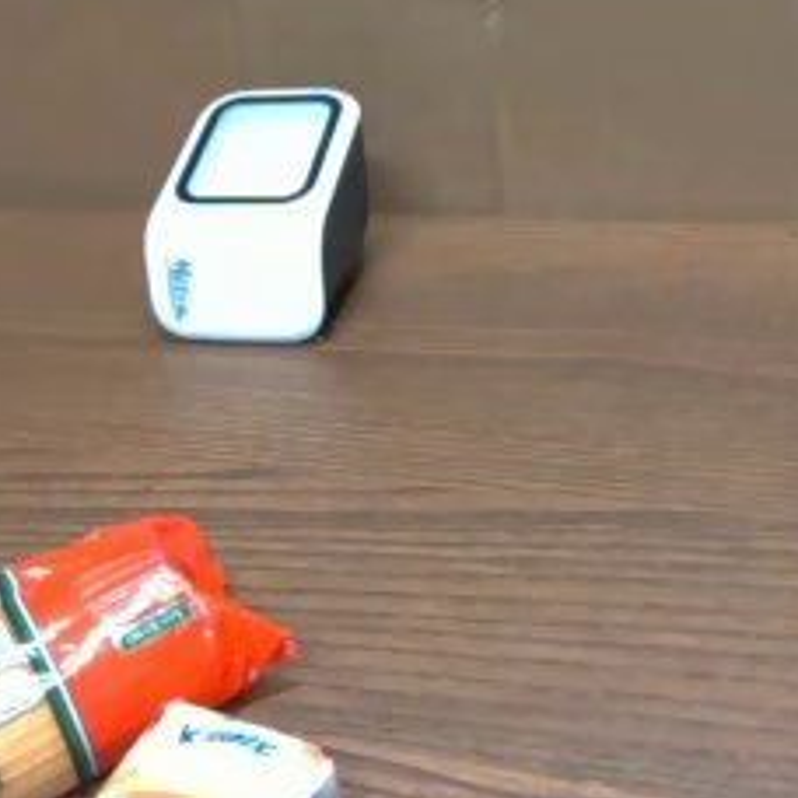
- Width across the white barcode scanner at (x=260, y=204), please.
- About 106 mm.
